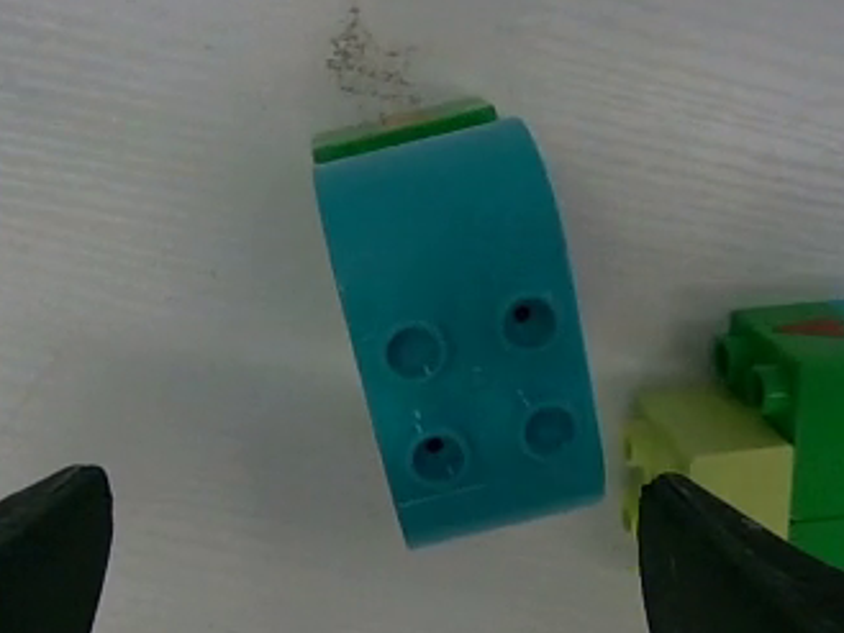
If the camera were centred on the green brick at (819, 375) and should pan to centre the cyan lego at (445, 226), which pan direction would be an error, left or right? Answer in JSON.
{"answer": "right"}
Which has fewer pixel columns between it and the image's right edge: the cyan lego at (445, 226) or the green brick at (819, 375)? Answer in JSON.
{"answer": "the green brick"}
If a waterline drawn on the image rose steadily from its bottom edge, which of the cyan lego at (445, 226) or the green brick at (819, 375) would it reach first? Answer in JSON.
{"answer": "the green brick"}
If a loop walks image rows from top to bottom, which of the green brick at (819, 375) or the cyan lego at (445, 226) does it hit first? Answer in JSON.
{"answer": "the cyan lego"}
